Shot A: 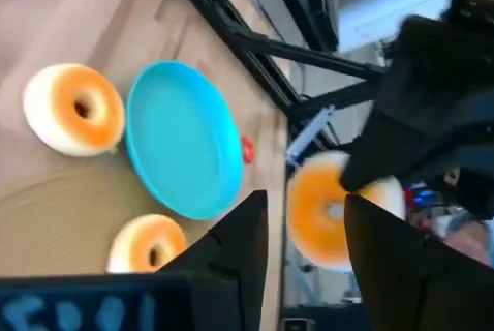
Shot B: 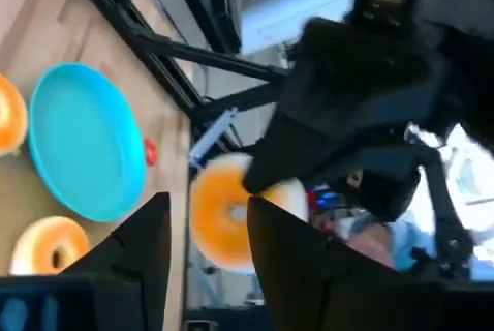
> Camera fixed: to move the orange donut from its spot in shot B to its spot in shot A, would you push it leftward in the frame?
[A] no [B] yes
A
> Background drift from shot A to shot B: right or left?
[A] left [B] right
A
